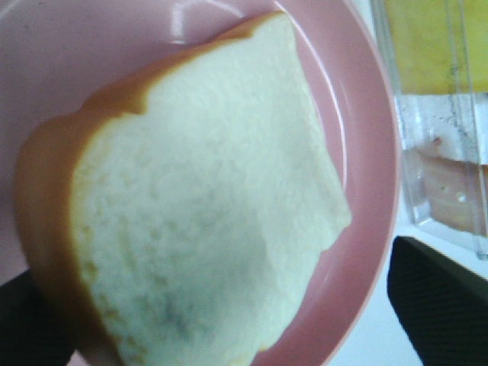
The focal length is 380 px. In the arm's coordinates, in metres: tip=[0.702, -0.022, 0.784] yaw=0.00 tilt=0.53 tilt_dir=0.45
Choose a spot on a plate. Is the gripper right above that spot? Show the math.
Plate: at (65, 49)
Spot straight below the gripper: (185, 222)
Offset right in the image ≈ -0.045 m
Offset up in the image ≈ 0.069 m
Image right, in the arm's axes = (cos(yaw), sin(yaw)) = (cos(0.00), sin(0.00)) = (1.000, 0.000)
Image up, in the arm's axes = (-sin(yaw), cos(yaw)) = (0.000, 1.000)
Move = offset right * image right + offset up * image up = -0.045 * (1.000, 0.000) + 0.069 * (0.000, 1.000) = (-0.045, 0.069) m
Goal = tip + move = (0.702, -0.022) + (-0.045, 0.069) = (0.657, 0.047) m
Distance to move = sqrt((-0.045)^2 + 0.069^2) = 0.082 m
Lined up (within 0.02 m)? 0.082 >= 0.02, so no
